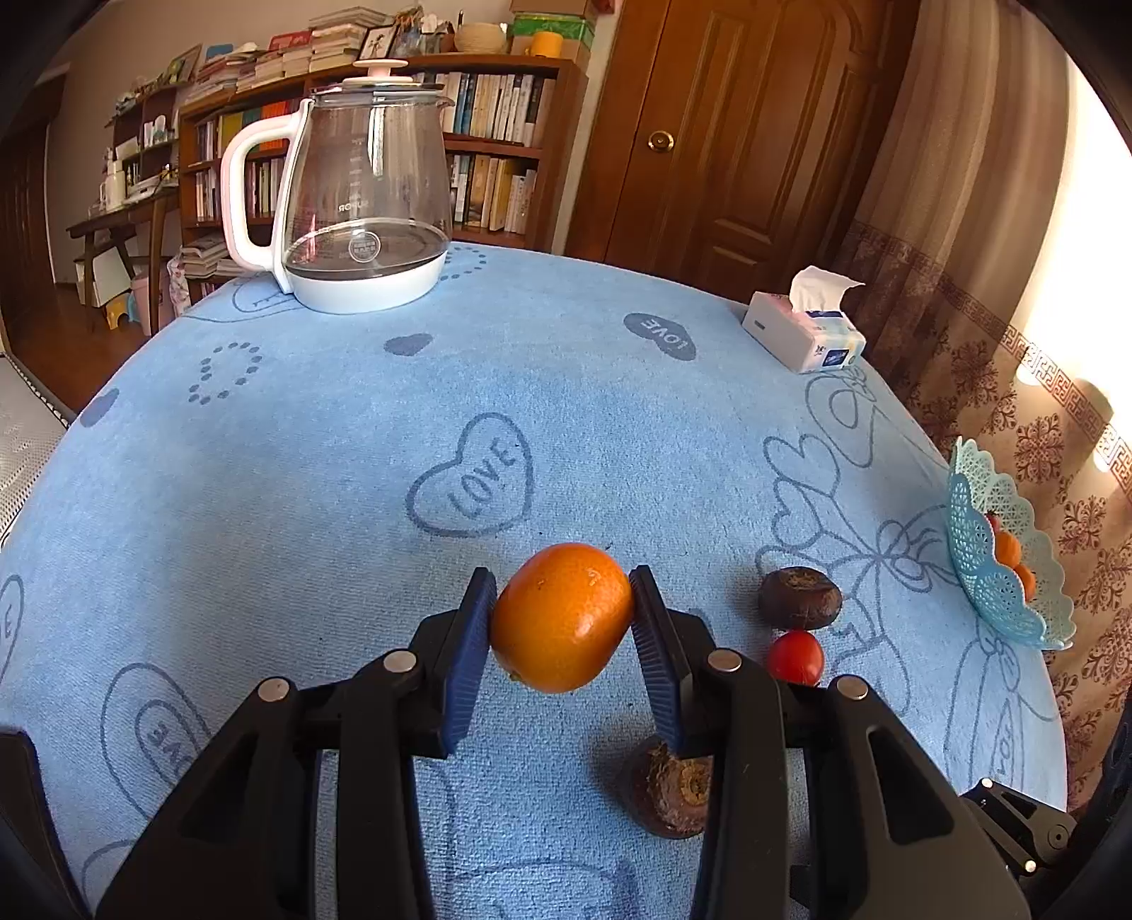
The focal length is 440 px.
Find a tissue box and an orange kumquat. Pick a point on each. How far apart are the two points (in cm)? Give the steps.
Tissue box: at (804, 330), depth ≈ 36.0 cm
Orange kumquat: at (563, 618), depth ≈ 9.9 cm
Gap across the image ≈ 28.8 cm
Depth gap = 36.0 - 9.9 = 26.1 cm
Distance = sqrt(gap across the image^2 + depth gap^2) = sqrt(28.8^2 + 26.1^2) = 38.9 cm
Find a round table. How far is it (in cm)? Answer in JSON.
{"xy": [319, 425], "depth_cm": 20.7}
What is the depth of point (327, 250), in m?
0.265
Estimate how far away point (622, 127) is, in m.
0.967
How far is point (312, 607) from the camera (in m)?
0.144
